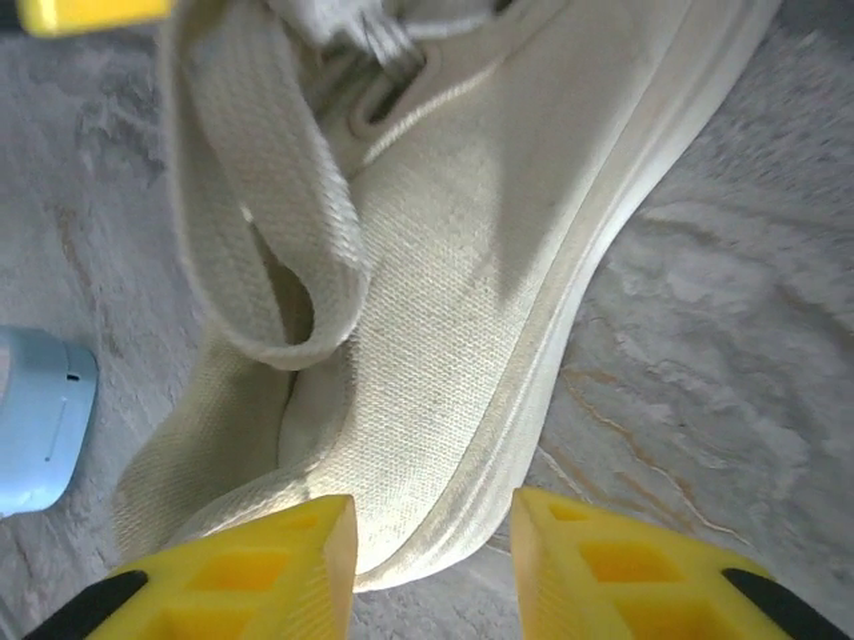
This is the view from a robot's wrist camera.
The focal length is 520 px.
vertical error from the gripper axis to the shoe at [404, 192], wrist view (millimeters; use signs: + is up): +52
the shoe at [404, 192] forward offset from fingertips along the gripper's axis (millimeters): 29
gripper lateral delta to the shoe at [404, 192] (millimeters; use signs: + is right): -5
